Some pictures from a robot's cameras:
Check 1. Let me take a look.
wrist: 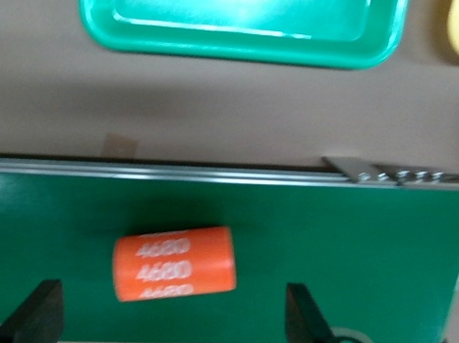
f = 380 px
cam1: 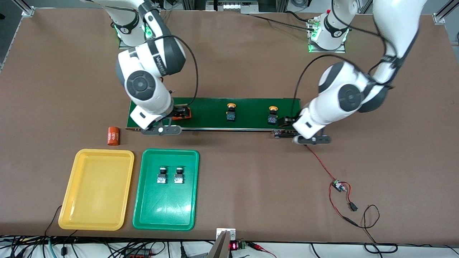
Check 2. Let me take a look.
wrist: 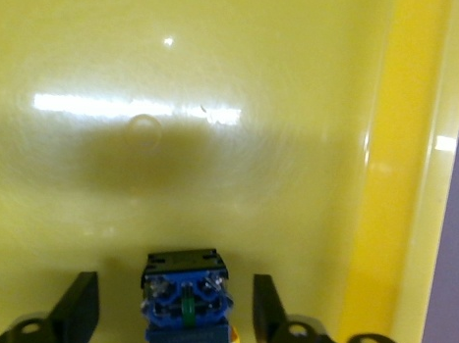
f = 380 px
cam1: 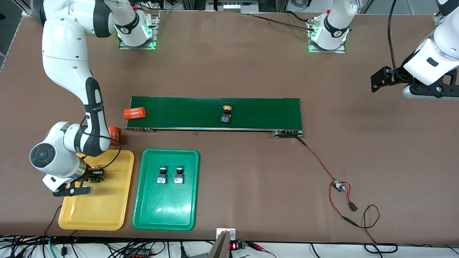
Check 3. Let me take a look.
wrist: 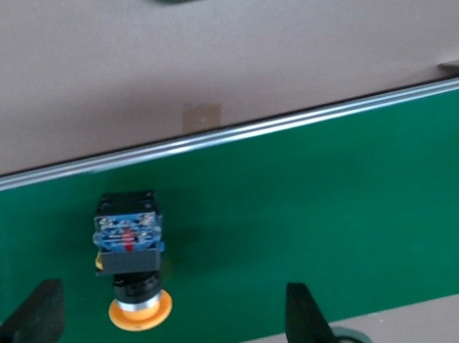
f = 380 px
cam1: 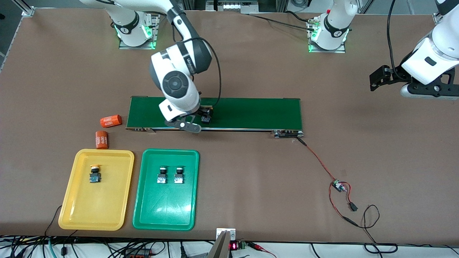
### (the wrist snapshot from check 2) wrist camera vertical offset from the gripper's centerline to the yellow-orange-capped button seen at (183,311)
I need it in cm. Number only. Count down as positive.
0.2

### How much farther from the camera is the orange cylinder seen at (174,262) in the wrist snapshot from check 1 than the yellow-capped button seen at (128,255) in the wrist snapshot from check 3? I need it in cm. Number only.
6.3

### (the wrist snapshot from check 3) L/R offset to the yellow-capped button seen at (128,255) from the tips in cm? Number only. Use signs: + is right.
-2.6

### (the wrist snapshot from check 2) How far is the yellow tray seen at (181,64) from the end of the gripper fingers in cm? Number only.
10.1

